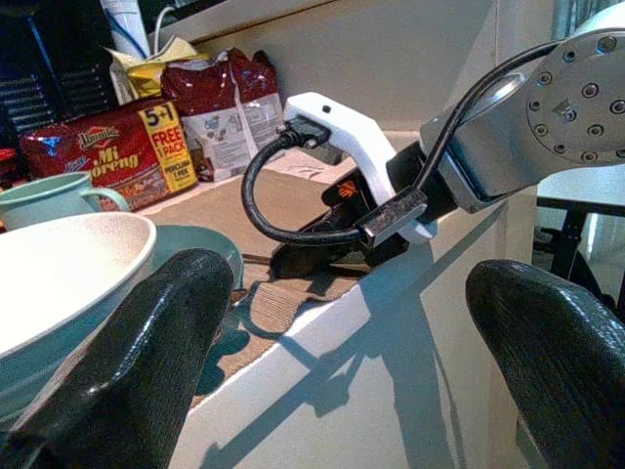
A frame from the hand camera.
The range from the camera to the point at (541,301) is 7 cm.
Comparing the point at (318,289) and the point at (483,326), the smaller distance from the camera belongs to the point at (483,326).
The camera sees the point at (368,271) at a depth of 27 cm.
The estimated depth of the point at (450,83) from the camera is 42 cm.
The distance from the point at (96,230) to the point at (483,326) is 24 cm.
